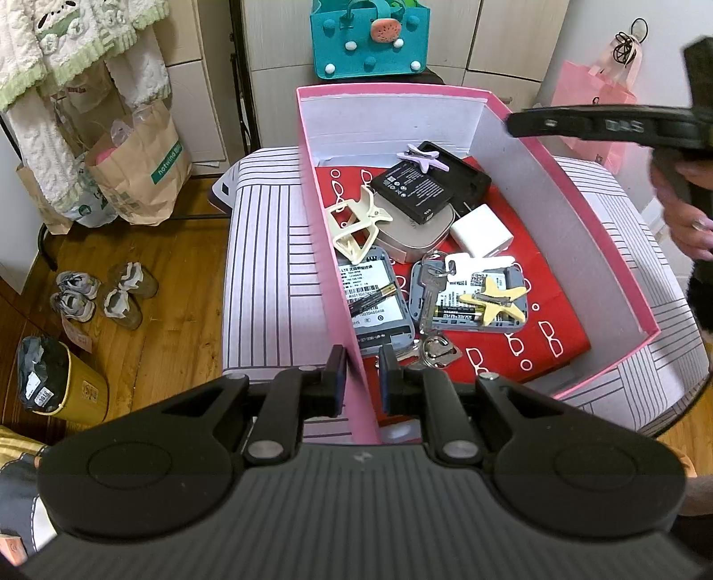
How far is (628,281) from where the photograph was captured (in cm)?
18.4

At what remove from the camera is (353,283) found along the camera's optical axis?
27.1cm

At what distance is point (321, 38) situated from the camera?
2.147 feet

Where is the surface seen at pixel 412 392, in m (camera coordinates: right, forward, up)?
(0.016, 0.097, -0.036)

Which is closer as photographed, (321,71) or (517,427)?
(517,427)

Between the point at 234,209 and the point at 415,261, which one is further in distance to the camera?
the point at 234,209

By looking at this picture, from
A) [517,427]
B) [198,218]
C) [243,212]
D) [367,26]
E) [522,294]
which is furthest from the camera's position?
[198,218]

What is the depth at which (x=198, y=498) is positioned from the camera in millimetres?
42

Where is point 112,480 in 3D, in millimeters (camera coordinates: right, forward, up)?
(-46, 40, -38)

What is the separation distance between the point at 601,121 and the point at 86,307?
4.469 feet

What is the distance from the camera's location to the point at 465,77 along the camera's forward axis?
38.65 inches

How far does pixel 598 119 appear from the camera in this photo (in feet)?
0.447

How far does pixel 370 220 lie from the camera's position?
25.6 cm

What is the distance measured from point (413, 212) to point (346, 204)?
0.058 metres

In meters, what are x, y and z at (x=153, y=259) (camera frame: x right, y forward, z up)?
(-0.772, 1.073, 0.057)

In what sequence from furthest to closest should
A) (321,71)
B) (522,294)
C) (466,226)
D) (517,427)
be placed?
1. (321,71)
2. (466,226)
3. (522,294)
4. (517,427)

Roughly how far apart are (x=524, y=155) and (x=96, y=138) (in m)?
1.282

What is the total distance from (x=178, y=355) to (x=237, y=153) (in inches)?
32.96

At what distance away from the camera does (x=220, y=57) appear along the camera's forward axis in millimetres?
923

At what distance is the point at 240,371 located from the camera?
239mm

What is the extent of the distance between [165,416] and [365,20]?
0.863m

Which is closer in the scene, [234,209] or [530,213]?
[530,213]

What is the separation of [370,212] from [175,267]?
1.040 metres
